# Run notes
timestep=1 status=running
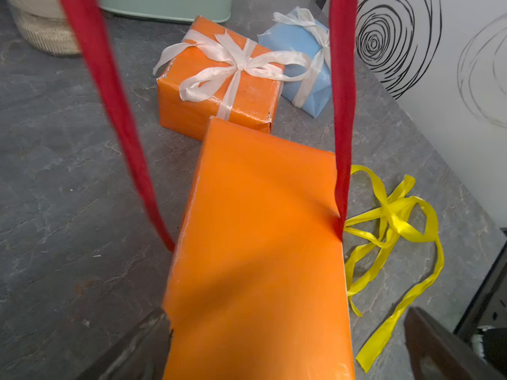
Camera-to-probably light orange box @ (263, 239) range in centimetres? Around 17.0 cm.
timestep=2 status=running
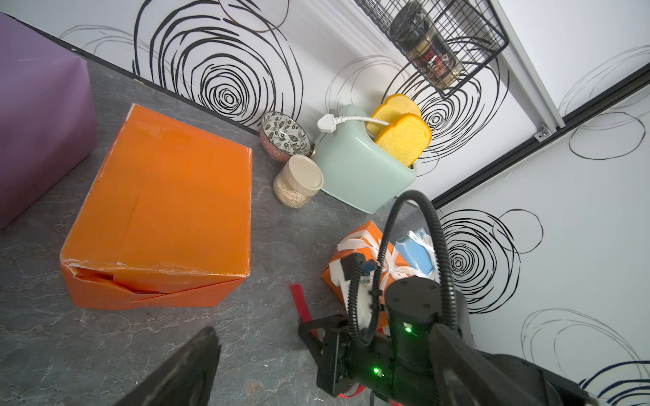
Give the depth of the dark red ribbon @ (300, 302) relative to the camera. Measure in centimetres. I'd estimate 37.4 cm.
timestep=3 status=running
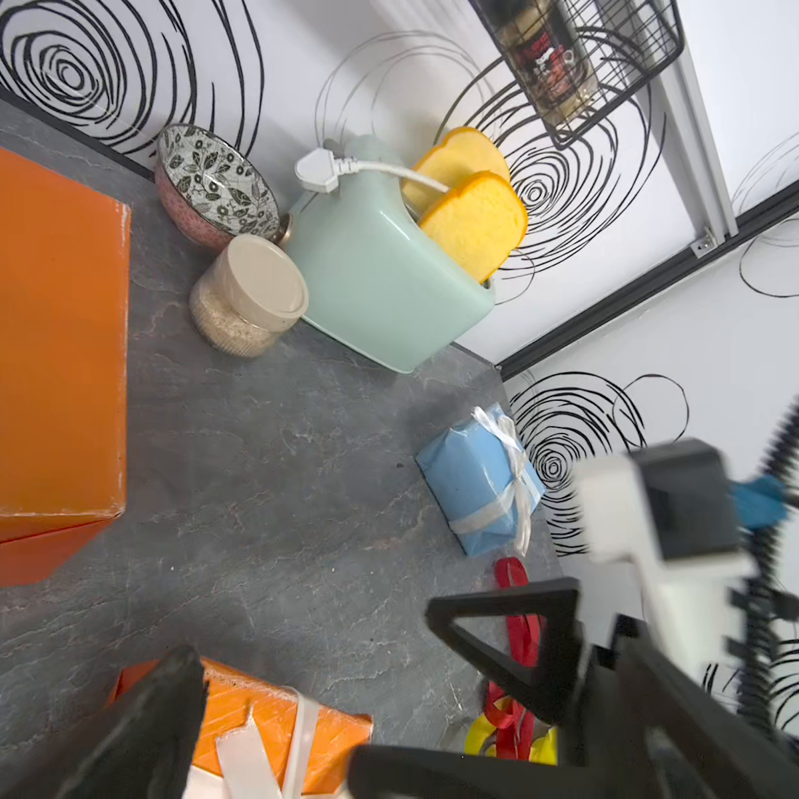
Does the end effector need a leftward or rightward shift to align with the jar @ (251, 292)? Should be left.
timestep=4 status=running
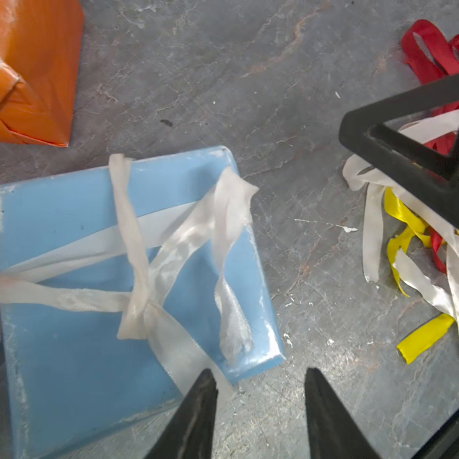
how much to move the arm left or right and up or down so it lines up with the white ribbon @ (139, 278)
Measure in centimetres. 5.9 cm left and 1.2 cm up, then it's aligned.
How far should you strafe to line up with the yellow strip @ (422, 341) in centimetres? Around 15.9 cm right.
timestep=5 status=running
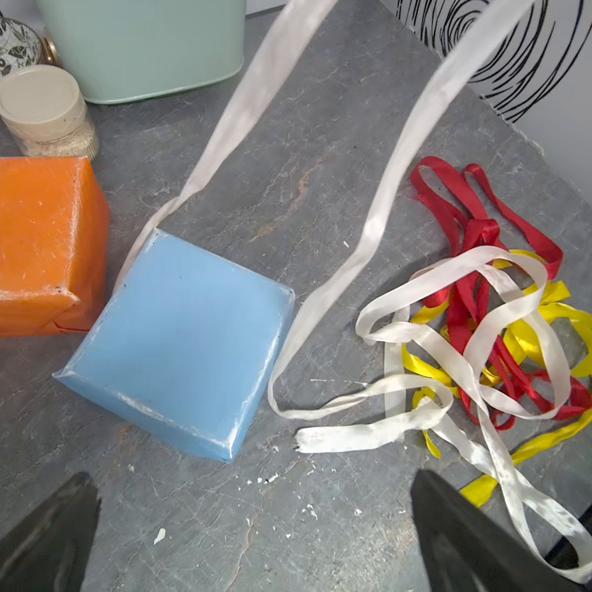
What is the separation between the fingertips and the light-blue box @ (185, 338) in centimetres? About 16.6 cm straight-line.
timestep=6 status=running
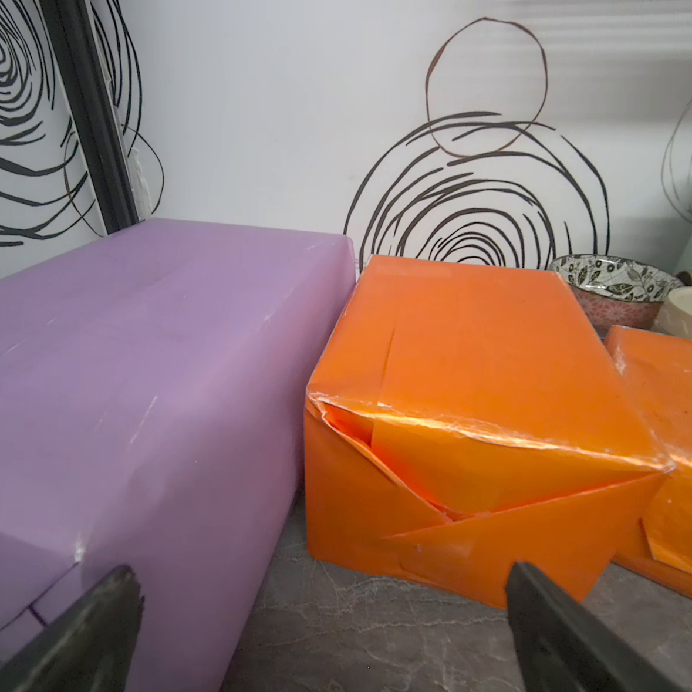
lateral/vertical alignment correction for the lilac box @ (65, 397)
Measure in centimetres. 8.6 cm left and 1.7 cm up should do it.
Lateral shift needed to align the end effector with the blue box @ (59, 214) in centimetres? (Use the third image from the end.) My estimate is 10.4 cm left.
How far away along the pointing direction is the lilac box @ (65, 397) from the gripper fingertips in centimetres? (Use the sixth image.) 5.0 cm forward.
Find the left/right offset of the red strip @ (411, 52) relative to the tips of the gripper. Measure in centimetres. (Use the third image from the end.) Around 19.7 cm right.
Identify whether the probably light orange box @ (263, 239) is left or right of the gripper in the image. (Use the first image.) For the probably light orange box @ (263, 239), it's left.
